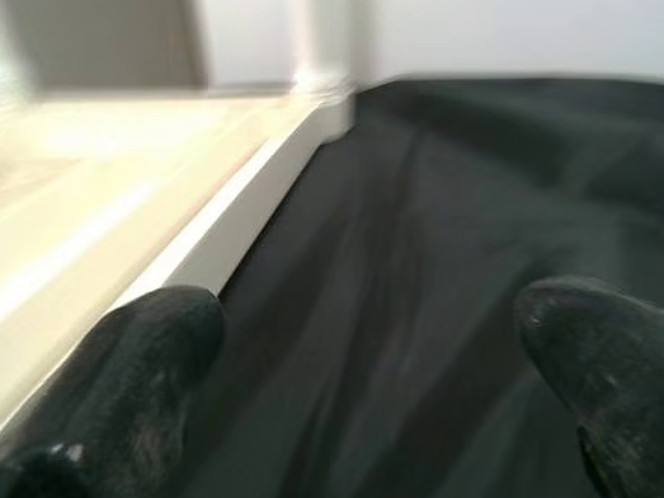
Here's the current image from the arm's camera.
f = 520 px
Taking depth into account, the surface at (588, 424) and the surface at (575, 395) are 5mm apart.
Ranking the surface at (328, 42) and the surface at (575, 395) by depth, the farther comes out as the surface at (328, 42).
Seen from the camera, the surface at (349, 10) lies at a depth of 485mm.
Between the surface at (405, 0) and the surface at (328, 42), the distance is 82mm.
From the viewpoint of this photo, the surface at (528, 348) is 91mm away.
